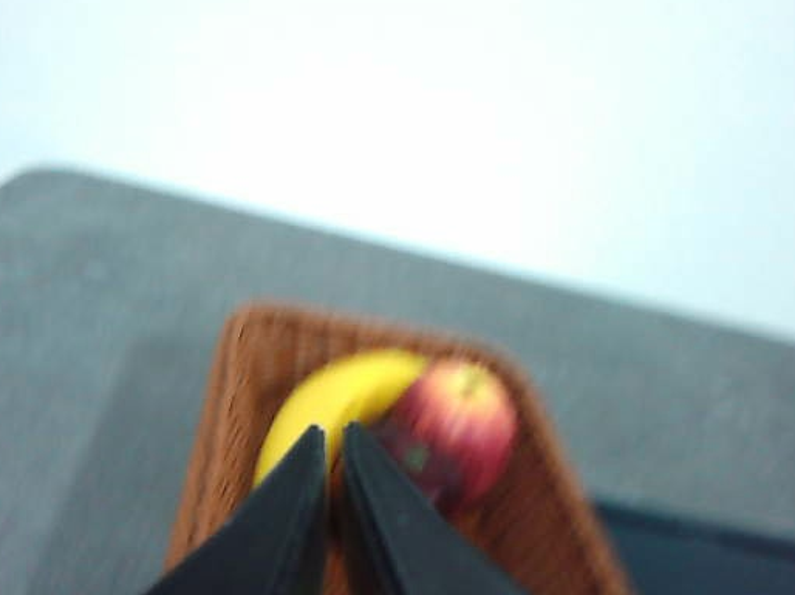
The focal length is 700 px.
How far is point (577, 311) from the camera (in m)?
0.738
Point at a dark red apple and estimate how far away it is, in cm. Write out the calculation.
Pixel: (449, 430)
Endpoints: (412, 386), (499, 473)
Apparent size = sqrt((499 - 412)**2 + (473 - 386)**2) = 123 px
Real size ~ 6.4 cm
Distance from the camera = focal length * real size / apparent size = 700 * 6.4 / 123 = 36.4 cm
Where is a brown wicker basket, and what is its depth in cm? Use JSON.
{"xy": [537, 526], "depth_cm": 35.2}
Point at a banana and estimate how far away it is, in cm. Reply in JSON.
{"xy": [351, 390], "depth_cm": 39.8}
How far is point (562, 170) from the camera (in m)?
0.731
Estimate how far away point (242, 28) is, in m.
0.669
